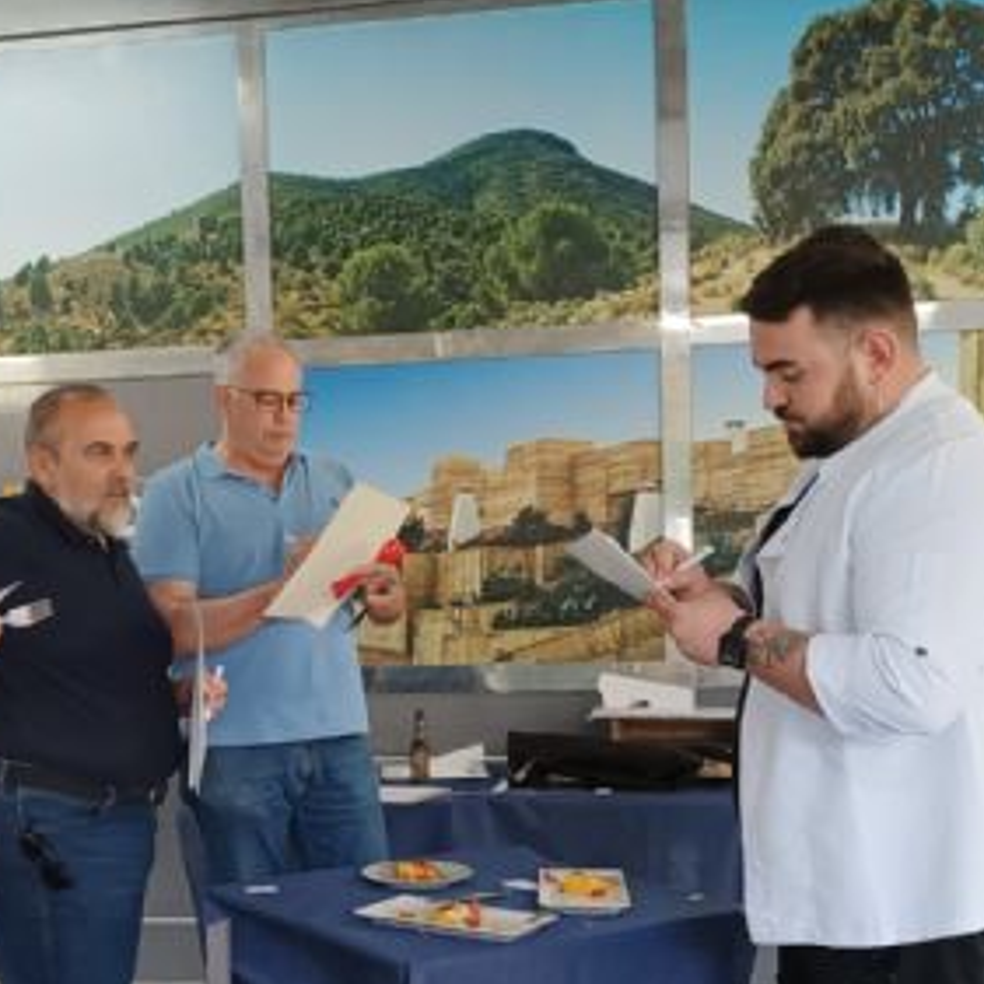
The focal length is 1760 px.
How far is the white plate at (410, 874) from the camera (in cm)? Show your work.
Opposite edges: (361, 874), (472, 874)
Physical size ~ 21.1 cm
Size in pixels = 472 - 361 = 111 px
Distance = focal length * physical size / size in pixels = 1760 * 21.1 / 111 = 334.6 cm
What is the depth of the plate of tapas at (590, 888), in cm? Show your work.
Opposite edges: (536, 889), (631, 893)
Physical size ~ 17.0 cm
Size in pixels = sqrt((631 - 536)**2 + (893 - 889)**2) = 95 px
Distance = focal length * physical size / size in pixels = 1760 * 17.0 / 95 = 314.9 cm
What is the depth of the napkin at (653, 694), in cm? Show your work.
Opposite edges: (598, 694), (695, 695)
Physical size ~ 30.1 cm
Size in pixels = sqrt((695 - 598)**2 + (695 - 694)**2) = 97 px
Distance = focal length * physical size / size in pixels = 1760 * 30.1 / 97 = 546.1 cm
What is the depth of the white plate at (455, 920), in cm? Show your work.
Opposite edges: (361, 906), (543, 928)
Physical size ~ 31.0 cm
Size in pixels = sqrt((543 - 361)**2 + (928 - 906)**2) = 183 px
Distance = focal length * physical size / size in pixels = 1760 * 31.0 / 183 = 298.1 cm
